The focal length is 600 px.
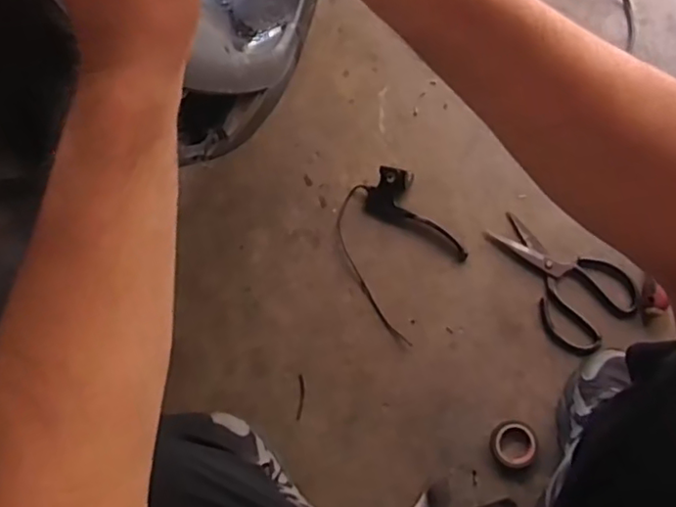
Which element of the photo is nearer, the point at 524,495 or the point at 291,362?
the point at 524,495

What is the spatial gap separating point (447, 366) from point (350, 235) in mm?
234

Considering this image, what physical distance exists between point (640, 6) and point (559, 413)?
65.4cm

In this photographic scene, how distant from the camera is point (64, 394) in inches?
10.76

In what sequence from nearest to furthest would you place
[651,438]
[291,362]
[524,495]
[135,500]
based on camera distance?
1. [135,500]
2. [651,438]
3. [524,495]
4. [291,362]

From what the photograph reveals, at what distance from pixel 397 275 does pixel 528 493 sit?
1.113 feet

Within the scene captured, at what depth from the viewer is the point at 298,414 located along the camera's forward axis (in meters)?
0.846

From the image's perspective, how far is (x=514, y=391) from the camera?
83.1 centimetres

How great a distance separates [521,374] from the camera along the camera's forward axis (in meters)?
0.833

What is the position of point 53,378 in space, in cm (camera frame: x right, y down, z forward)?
(-12.7, 5.6, 27.1)

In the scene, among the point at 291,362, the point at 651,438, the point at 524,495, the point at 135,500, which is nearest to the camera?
the point at 135,500

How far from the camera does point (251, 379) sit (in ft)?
2.846

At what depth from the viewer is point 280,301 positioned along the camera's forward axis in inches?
34.96

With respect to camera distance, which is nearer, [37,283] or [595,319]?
[37,283]

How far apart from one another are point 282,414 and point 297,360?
78 mm

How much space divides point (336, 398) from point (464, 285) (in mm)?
245

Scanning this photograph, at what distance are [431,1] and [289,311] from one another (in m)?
0.667

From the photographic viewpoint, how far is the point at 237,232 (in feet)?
3.011

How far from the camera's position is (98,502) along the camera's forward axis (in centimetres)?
29.1

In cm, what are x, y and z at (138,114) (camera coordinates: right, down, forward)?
(-8.3, -5.8, 25.3)

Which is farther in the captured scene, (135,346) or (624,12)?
(624,12)

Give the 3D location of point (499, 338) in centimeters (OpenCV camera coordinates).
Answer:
(23.0, 12.1, 84.8)

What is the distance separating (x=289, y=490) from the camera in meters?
0.742
